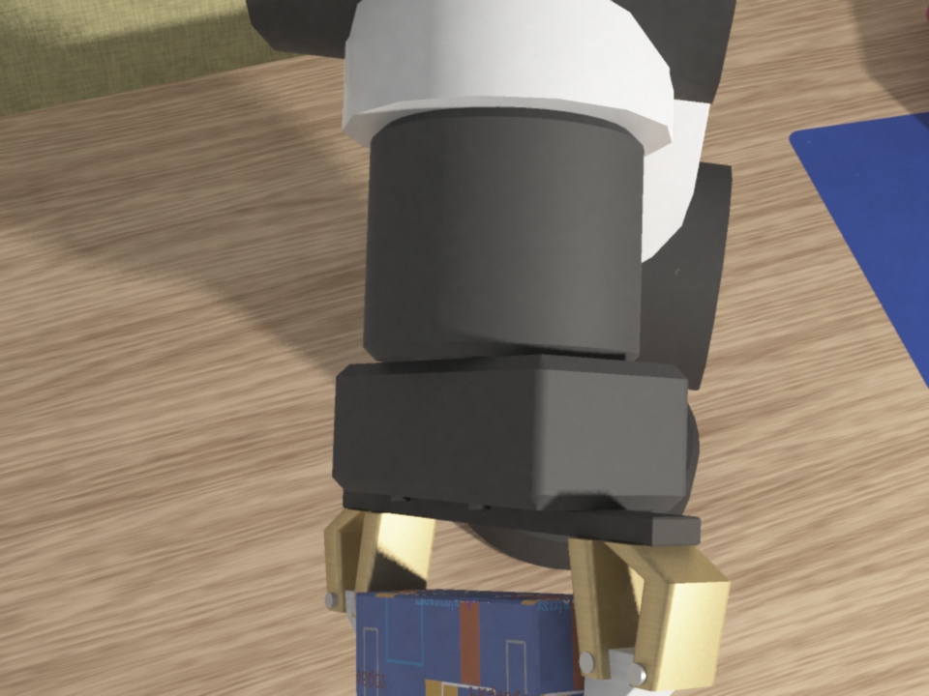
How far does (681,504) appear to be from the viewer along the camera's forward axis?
0.73 metres

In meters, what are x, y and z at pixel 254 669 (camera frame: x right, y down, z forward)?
(-0.105, 0.162, 0.686)

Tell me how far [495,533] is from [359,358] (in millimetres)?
158

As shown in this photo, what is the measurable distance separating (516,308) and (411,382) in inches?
1.49

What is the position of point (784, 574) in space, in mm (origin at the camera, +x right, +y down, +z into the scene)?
(170, 120, 725)

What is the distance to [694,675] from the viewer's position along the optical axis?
0.28 metres

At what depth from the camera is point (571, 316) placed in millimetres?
306

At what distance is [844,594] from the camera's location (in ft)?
2.35

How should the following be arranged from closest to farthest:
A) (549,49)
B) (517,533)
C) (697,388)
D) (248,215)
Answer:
(549,49), (697,388), (517,533), (248,215)

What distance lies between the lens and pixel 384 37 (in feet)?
1.03

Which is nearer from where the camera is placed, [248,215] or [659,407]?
[659,407]

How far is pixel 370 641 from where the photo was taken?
351 millimetres

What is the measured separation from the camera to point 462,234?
12.01 inches

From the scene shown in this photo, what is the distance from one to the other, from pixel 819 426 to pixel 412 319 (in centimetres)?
52.8

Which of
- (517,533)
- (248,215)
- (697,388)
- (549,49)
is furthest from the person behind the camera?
(248,215)

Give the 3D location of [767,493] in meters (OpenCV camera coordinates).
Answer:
(0.168, 0.081, 0.758)

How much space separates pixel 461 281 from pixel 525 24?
0.191 ft

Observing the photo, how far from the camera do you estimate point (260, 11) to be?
33.1 cm

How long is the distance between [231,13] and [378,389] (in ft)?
3.07

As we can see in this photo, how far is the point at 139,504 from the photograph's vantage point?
75.0 centimetres

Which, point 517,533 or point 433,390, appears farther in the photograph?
point 517,533

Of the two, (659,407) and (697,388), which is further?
(697,388)

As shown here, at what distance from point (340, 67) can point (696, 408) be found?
1.272ft
